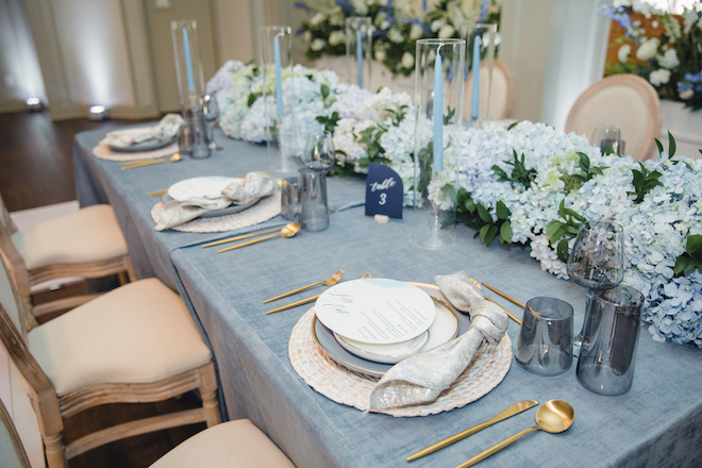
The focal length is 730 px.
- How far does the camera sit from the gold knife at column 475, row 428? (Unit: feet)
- I'd estimate 3.3 ft.
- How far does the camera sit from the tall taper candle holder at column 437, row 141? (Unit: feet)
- I'd estimate 4.8 ft.
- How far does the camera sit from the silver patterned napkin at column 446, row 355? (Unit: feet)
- I'd estimate 3.5 ft.
